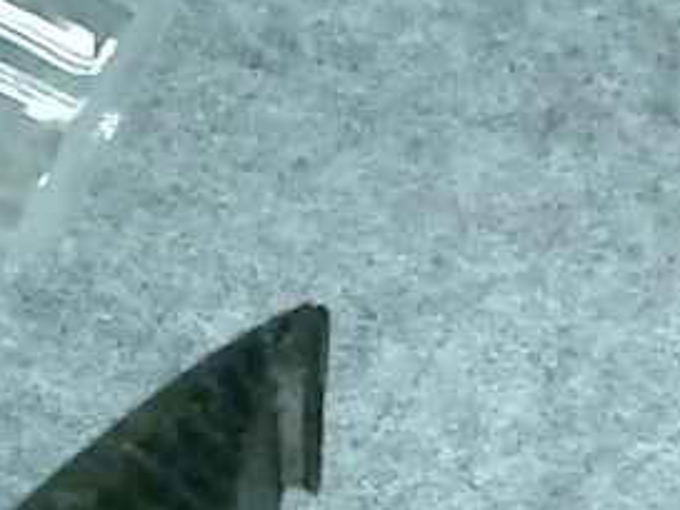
* **depth to the spot at pixel (x=51, y=366):** 0.180 m
* **farthest of the spot at pixel (x=151, y=496) and the spot at pixel (x=586, y=216):** the spot at pixel (x=586, y=216)
* **closer one (the spot at pixel (x=438, y=8), the spot at pixel (x=421, y=428)):** the spot at pixel (x=438, y=8)
* **camera-to-spot at pixel (x=616, y=161) distance:** 0.163 m
